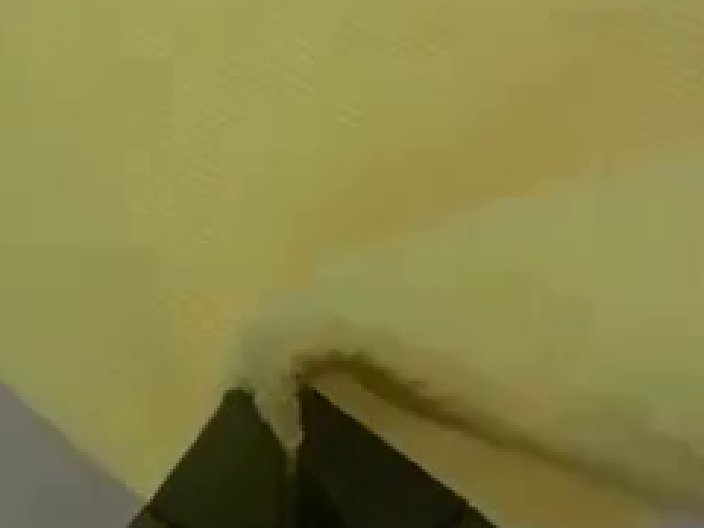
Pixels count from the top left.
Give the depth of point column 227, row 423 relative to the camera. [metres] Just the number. 0.093
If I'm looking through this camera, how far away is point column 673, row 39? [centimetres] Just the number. 16.1
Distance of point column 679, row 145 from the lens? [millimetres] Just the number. 161
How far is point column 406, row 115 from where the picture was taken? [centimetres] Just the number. 16.0
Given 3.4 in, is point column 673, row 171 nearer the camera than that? no
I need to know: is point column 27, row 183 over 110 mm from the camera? yes
